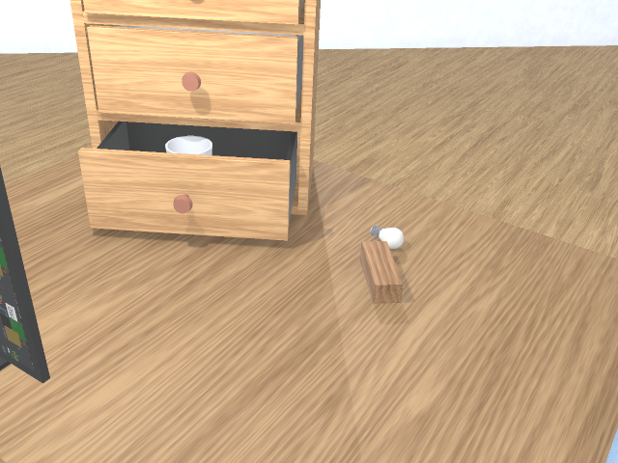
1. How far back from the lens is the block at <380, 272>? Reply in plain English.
I'd estimate 89.9 cm.
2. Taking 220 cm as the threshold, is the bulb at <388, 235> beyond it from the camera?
No.
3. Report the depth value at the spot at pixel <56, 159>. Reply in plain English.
The spot at pixel <56, 159> sits about 271.8 cm away.
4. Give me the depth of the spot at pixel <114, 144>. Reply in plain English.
Estimated at 104.8 cm.
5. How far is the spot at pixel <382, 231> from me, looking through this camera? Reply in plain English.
Maybe 100.4 cm.
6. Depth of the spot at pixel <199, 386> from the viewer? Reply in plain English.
Depth: 74.8 cm.
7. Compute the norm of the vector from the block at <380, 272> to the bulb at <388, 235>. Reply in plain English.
Roughly 10.6 cm.
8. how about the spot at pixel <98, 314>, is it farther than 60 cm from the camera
Yes.
